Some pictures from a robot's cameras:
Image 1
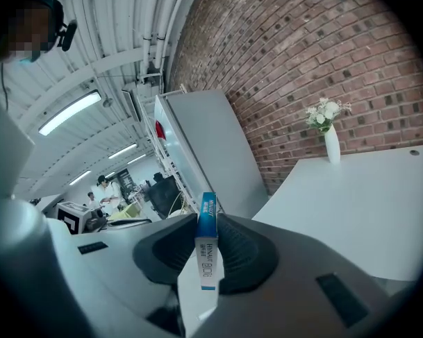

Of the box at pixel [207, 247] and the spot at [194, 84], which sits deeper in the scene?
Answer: spot at [194, 84]
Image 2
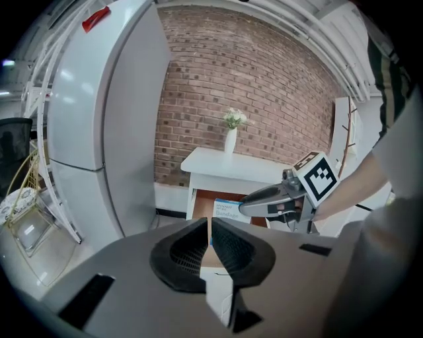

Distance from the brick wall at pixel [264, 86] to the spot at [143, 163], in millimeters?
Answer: 1205
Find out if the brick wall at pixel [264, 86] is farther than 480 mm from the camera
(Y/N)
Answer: Y
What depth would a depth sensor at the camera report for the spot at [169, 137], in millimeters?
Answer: 789
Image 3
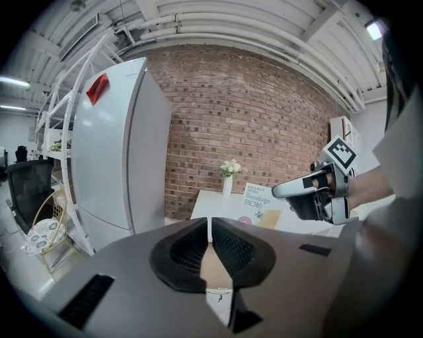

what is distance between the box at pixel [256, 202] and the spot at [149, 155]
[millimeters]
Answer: 648
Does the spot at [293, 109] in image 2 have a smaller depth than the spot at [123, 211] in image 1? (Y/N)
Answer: Y
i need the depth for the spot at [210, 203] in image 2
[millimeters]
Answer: 468
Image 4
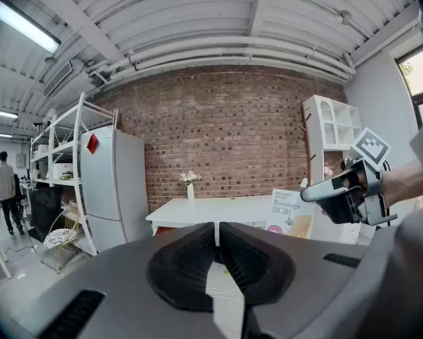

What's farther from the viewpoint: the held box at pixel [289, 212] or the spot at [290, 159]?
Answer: spot at [290, 159]
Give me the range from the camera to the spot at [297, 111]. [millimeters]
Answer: 1334
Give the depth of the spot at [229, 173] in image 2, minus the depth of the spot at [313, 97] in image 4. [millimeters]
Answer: -719
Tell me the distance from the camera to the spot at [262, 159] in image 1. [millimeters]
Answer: 924
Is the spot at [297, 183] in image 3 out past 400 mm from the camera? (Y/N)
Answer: N
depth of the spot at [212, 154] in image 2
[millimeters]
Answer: 590
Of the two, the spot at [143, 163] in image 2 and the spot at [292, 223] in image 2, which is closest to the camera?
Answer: spot at [292, 223] in image 2
